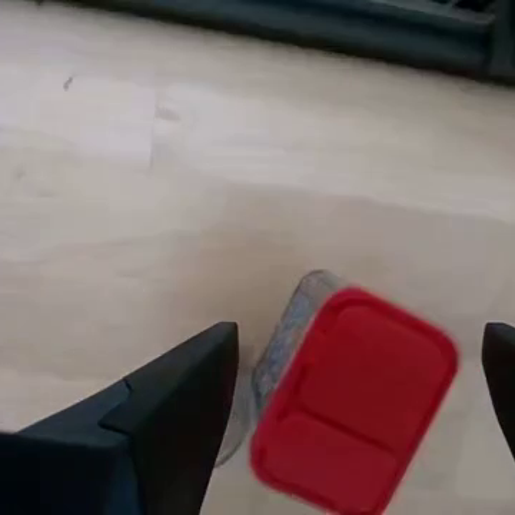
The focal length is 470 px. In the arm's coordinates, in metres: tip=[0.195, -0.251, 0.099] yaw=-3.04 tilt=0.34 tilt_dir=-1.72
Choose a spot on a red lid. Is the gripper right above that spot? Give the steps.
Red lid: at (366, 379)
Where the gripper would land: (346, 321)
Gap right in the image ~ 0.006 m
Gap up in the image ~ -0.018 m
Image right, in the arm's axes = (cos(yaw), sin(yaw)) = (cos(-3.04), sin(-3.04)) = (-0.995, -0.101)
Image up, in the arm's axes = (-sin(yaw), cos(yaw)) = (0.101, -0.995)
Move = gap right * image right + gap up * image up = 0.006 * (-0.995, -0.101) + (-0.018) * (0.101, -0.995) = (-0.008, 0.017) m
Goal = tip + move = (0.195, -0.251) + (-0.008, 0.017) = (0.187, -0.234) m
Length of the move = sqrt((-0.008)**2 + 0.017**2) = 0.019 m
Lined up (within 0.02 m)? 0.019 < 0.02, so yes
